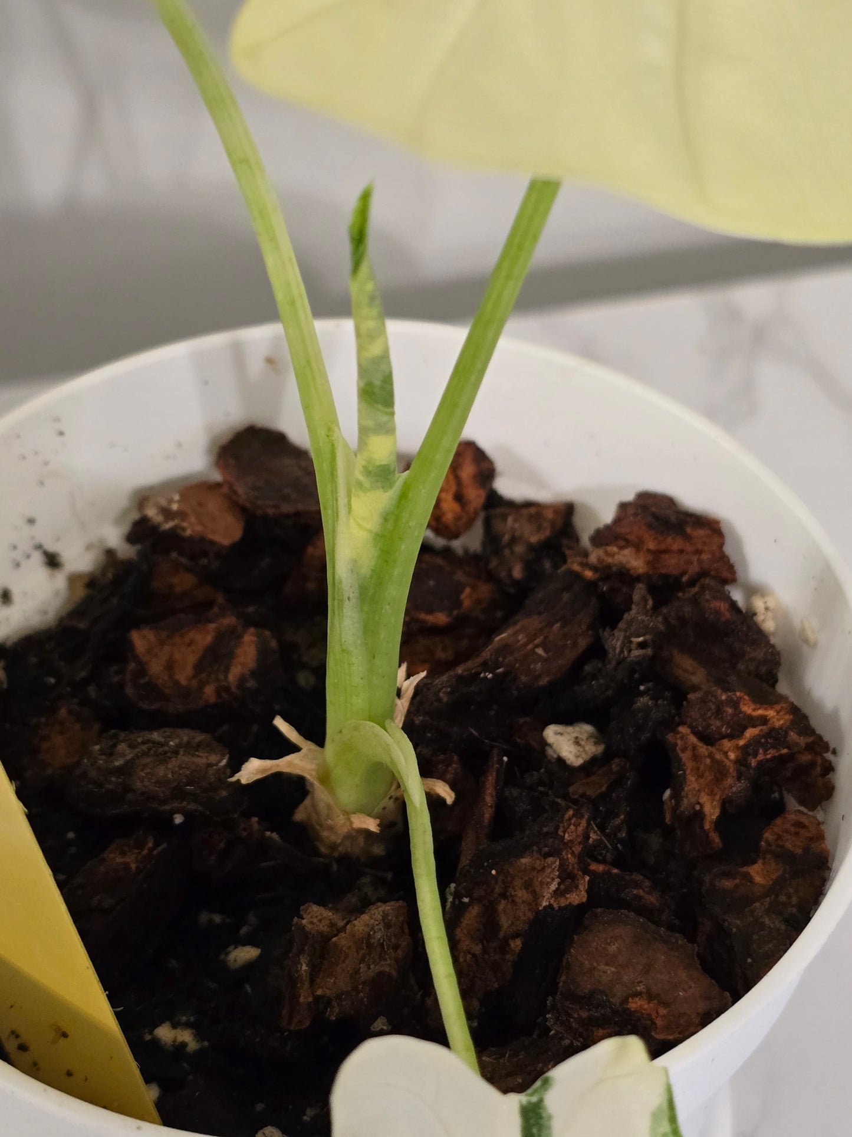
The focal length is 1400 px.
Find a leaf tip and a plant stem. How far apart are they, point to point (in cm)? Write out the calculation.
Leaf tip: at (360, 226), depth: about 16.7 cm
Plant stem: at (442, 447), depth: about 20.4 cm
Difference across the image: about 2.5 cm
Depth difference = 20.4 - 16.7 = 3.7 cm
Total distance = sqrt(difference across the image^2 + depth difference^2) = sqrt(2.5^2 + 3.7^2) = 4.5 cm
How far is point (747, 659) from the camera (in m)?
0.261
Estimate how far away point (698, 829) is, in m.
0.244
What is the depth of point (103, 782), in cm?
25.3
